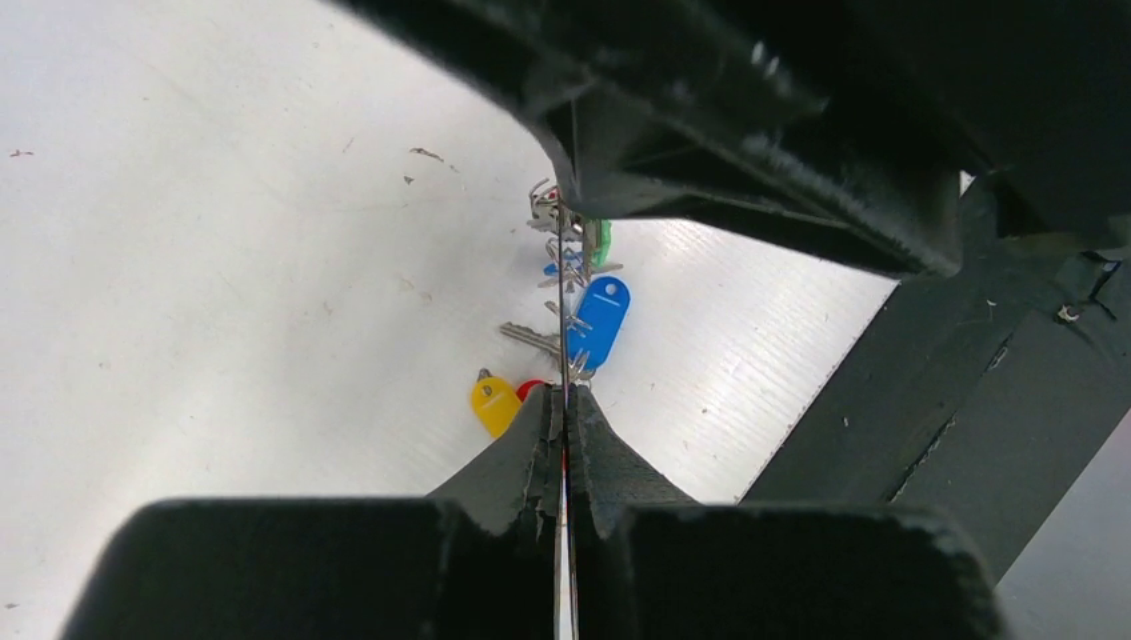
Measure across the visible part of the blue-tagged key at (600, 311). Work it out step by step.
Real size ≈ 4.1 cm
Edges: (583, 352), (615, 277)
Apparent size = √((615 − 583)² + (352 − 277)²) = 82 px
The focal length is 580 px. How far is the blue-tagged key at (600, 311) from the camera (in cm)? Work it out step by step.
Depth = focal length × real size / apparent size = 580 × 4.1 / 82 = 29.0 cm
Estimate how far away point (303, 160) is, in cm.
30.6
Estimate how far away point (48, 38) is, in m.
0.31
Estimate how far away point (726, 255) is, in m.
0.29
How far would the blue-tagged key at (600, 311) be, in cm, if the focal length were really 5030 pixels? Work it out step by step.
Depth = focal length × real size / apparent size = 5030 × 4.1 / 82 = 251.5 cm
